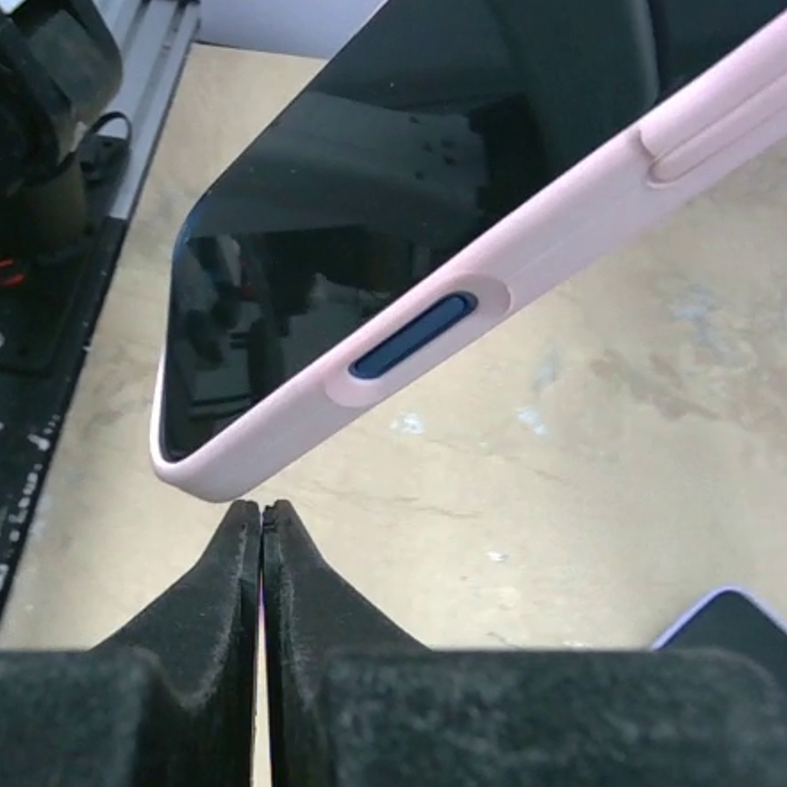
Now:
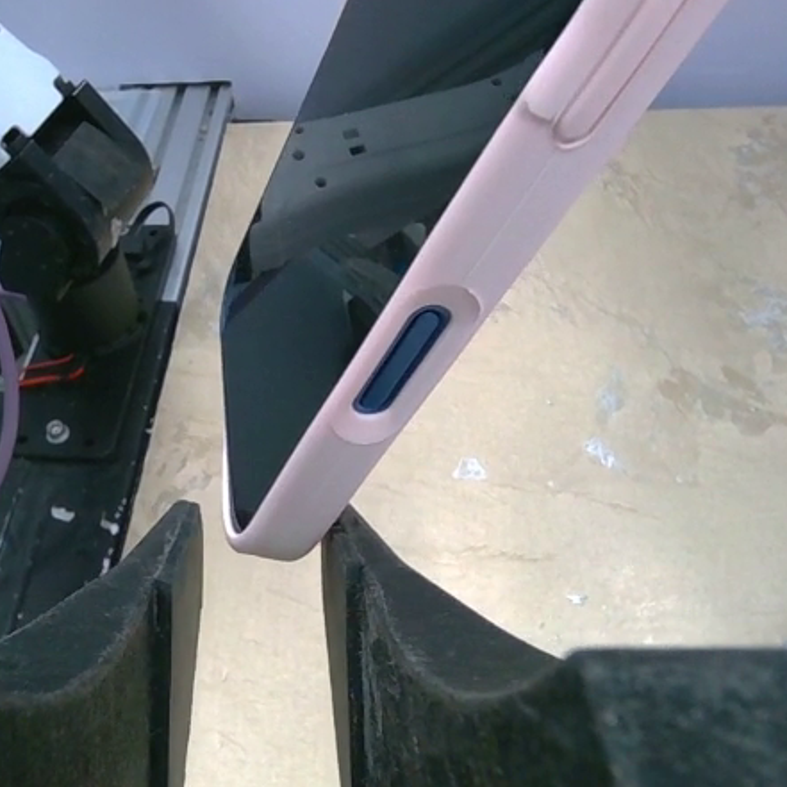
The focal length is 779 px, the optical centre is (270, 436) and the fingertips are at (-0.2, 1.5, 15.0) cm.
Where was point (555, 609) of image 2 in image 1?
[477, 564]
